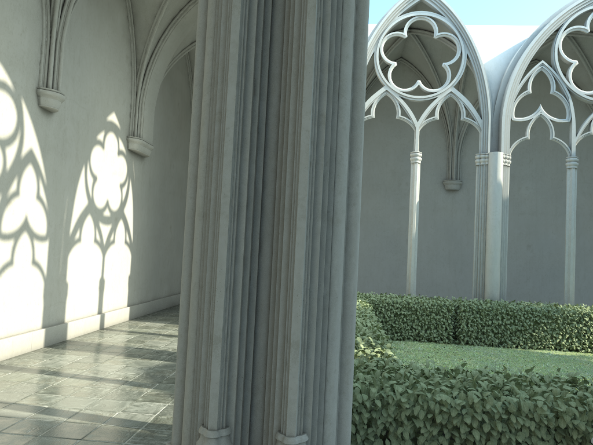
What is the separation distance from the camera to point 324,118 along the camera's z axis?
2800mm

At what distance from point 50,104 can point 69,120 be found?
2.78ft

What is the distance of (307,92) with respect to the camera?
8.99ft

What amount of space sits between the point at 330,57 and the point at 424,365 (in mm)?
6139

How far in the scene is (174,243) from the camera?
14685 millimetres

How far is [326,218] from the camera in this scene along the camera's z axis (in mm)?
2866

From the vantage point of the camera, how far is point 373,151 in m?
15.7

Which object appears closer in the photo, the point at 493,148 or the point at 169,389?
the point at 169,389

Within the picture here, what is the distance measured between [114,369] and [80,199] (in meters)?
3.64

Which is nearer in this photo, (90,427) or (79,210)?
(90,427)

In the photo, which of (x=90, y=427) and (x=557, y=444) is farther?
(x=90, y=427)

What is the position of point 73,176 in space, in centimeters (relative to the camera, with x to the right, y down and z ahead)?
(-394, -81, 909)

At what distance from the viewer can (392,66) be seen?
37.9 ft

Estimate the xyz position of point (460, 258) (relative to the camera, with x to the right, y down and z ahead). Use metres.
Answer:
(4.88, 1.06, 15.25)

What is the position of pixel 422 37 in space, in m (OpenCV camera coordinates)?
(3.42, -5.02, 13.94)

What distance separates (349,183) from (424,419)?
1.59 meters

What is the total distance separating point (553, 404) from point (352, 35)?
8.62 feet

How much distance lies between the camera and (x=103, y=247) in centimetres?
1034

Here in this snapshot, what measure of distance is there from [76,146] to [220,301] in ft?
24.7

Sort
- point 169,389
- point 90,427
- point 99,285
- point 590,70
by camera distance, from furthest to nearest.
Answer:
point 590,70 > point 99,285 > point 169,389 > point 90,427

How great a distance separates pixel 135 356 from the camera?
7934 mm

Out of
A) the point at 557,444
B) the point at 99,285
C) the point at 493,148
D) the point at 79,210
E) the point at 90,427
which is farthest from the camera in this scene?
the point at 493,148

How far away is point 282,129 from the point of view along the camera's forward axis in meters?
2.92
